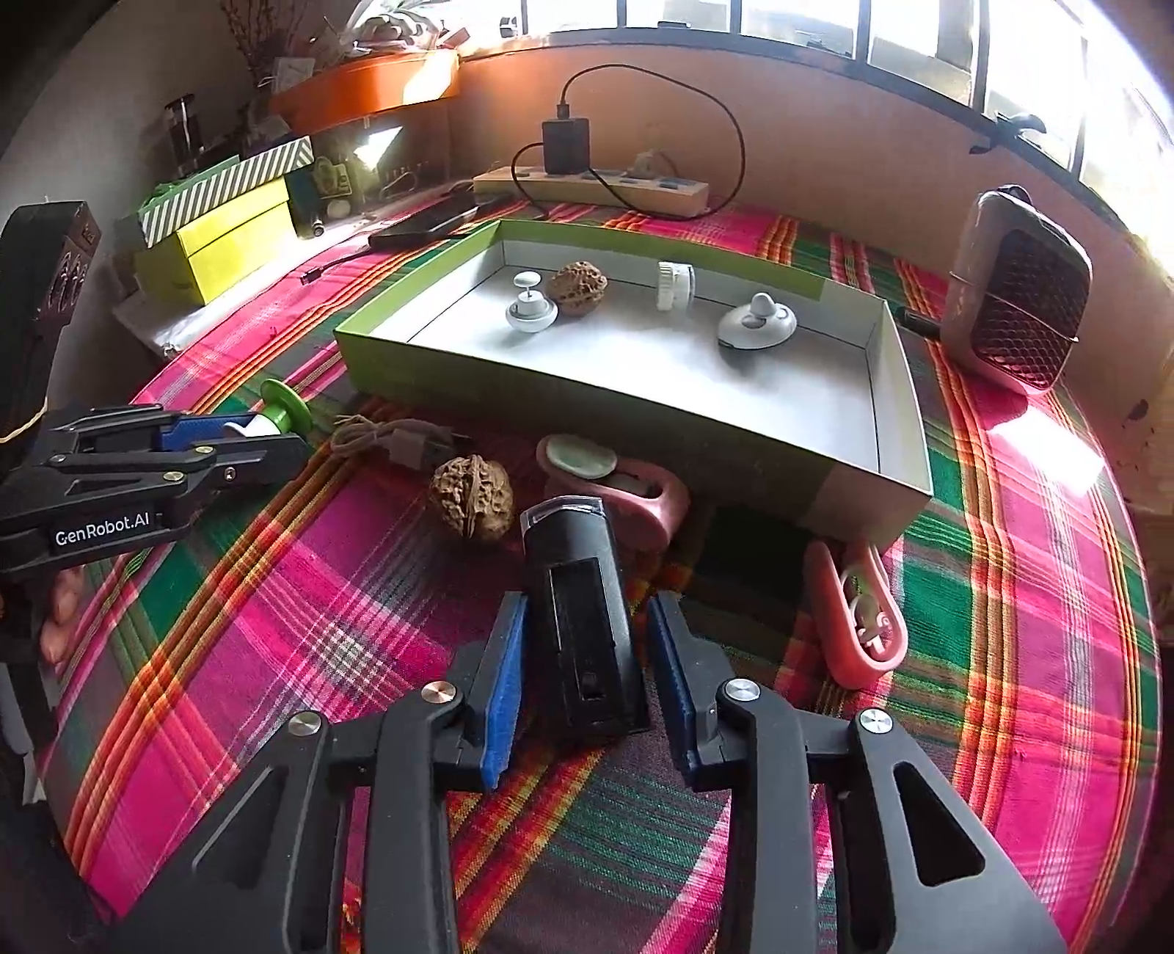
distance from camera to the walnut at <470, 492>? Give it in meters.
That's 0.129 meters.

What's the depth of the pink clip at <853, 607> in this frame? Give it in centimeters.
That's 11.3 centimeters.

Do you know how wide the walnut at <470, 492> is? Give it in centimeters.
I'd estimate 2.6 centimeters.

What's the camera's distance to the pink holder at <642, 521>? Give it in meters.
Depth: 0.130 meters.

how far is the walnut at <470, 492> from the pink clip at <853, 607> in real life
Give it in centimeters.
The distance is about 11.9 centimeters.

